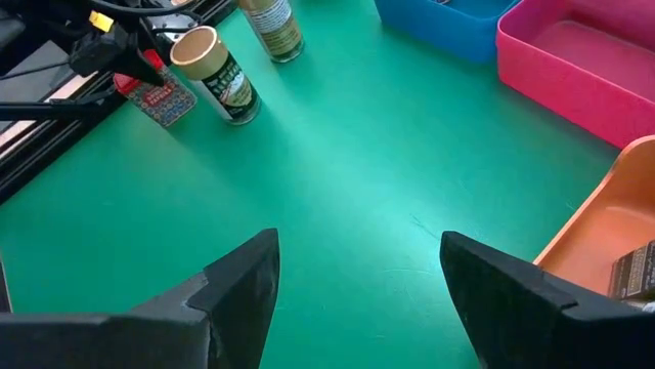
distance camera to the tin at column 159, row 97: 457mm
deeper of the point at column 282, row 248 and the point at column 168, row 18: the point at column 168, row 18
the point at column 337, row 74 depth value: 445mm
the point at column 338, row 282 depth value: 319mm
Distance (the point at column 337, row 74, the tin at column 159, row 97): 247mm
